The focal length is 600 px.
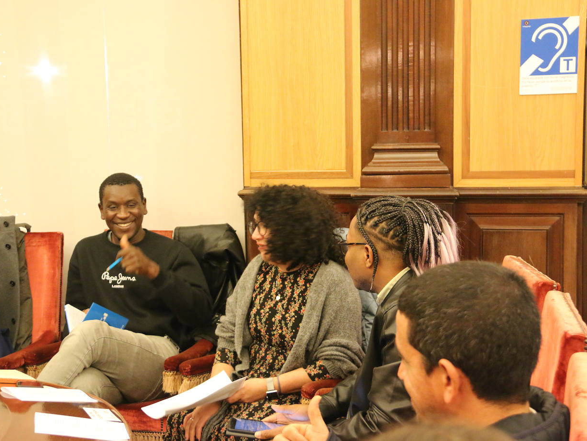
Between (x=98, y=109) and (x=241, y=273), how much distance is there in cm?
139

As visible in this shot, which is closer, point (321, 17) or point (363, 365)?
point (363, 365)

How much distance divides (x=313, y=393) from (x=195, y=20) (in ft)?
7.53

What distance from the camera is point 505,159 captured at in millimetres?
2704

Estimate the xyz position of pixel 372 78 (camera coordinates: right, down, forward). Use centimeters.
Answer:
(37, -66, 276)

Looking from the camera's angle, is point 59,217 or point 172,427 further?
point 59,217

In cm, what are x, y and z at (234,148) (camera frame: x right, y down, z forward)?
(-34, -42, 342)

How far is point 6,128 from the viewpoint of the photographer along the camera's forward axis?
363cm

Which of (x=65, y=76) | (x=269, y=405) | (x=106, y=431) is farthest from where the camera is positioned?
(x=65, y=76)

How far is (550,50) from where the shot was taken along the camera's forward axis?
2622mm

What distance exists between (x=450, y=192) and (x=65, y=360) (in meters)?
1.75

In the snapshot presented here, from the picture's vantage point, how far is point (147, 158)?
11.6 ft

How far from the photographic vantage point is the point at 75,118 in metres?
3.59

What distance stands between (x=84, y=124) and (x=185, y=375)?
74.7 inches

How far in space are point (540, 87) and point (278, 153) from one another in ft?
4.02

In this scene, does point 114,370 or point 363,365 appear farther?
point 114,370

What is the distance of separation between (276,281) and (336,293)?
26 cm

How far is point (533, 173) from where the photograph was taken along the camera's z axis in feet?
8.82

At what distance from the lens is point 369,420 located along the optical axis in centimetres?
144

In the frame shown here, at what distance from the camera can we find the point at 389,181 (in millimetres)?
2763

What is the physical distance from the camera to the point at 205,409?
213 cm

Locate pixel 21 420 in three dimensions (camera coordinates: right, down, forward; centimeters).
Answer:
(-77, 57, 168)

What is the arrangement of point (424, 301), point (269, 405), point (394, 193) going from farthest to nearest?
point (394, 193) > point (269, 405) > point (424, 301)
